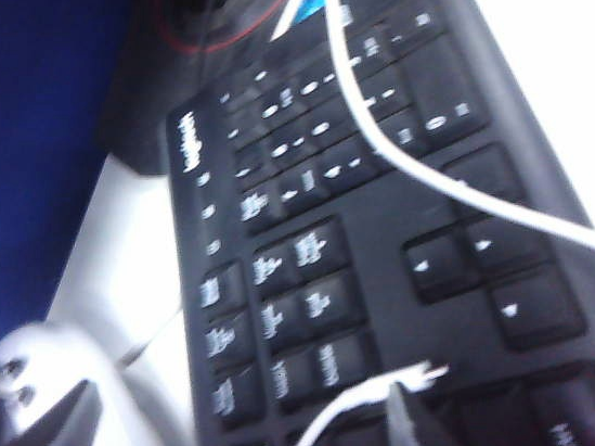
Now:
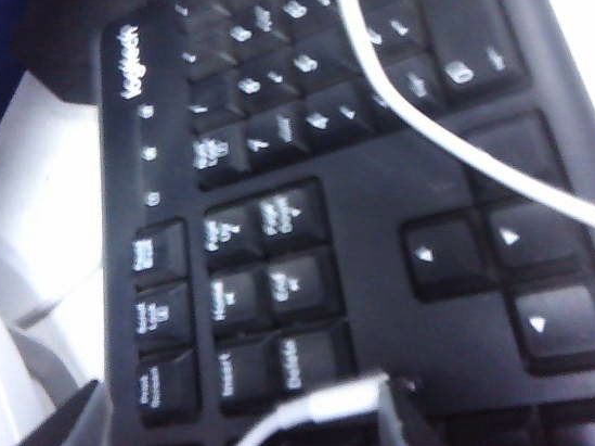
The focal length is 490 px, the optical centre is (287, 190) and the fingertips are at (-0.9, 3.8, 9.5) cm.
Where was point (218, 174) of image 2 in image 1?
[261, 221]
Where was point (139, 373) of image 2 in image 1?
[215, 388]
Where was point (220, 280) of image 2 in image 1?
[270, 305]
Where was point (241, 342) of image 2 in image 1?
[289, 353]
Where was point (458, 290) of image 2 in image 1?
[451, 291]
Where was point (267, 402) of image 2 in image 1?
[313, 399]
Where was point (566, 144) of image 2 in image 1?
[522, 168]
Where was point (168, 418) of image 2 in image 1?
[241, 420]
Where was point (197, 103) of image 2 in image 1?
[241, 167]
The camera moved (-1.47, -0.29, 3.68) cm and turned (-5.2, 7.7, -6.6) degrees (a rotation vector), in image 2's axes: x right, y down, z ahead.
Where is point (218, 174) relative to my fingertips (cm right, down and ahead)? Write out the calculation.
Same point in image 1: (261, 221)
Lens distortion: small
Corrected for the turn = (261, 221) rotated by (5.2, -7.7, 6.6) degrees = (193, 170)
Parallax in x = 193 − 218 = -25 px
Pixels from centre = 193 − 287 = -94 px
Depth = (focal length × move right − pixels from centre × move ahead) / parallax = (490 × (-1.47) − (-94) × 3.68) / (-25) = (-720.3 − (-345.92)) / (-25) = -374.38 / (-25) = 15.0 cm
Right of the camera = (x − centre x) × depth / focal length = (218 − 287) × 15.0 / 490 = -2.1 cm
Down from the camera = (y − centre y) × depth / focal length = (174 − 190) × 15.0 / 490 = -0.5 cm
Offset = (right, down, depth) − fingertips = (-2.1, -0.5, 15.0) − (-0.9, 3.8, 9.5) = (-1.2, -4.3, 5.5) cm
If I closed now, would that point be between the fingertips? no
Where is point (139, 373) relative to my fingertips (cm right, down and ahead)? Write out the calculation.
Same point in image 1: (215, 388)
Lens distortion: small
Corrected for the turn = (215, 388) rotated by (5.2, -7.7, 6.6) degrees = (129, 330)
Parallax in y = 330 − 373 = -43 px
Pixels from centre = 330 − 190 = 140 px
Depth = (focal length × move down − pixels from centre × move ahead) / parallax = (490 × (-0.29) − 140 × 3.68) / (-43) = (-142.1 − 515.2) / (-43) = -657.3 / (-43) = 15.3 cm
Right of the camera = (x − centre x) × depth / focal length = (139 − 287) × 15.3 / 490 = -4.6 cm
Down from the camera = (y − centre y) × depth / focal length = (373 − 190) × 15.3 / 490 = 5.7 cm
Offset = (right, down, depth) − fingertips = (-4.6, 5.7, 15.3) − (-0.9, 3.8, 9.5) = (-3.7, 1.9, 5.8) cm
If I closed now, would that point be between the fingertips? no
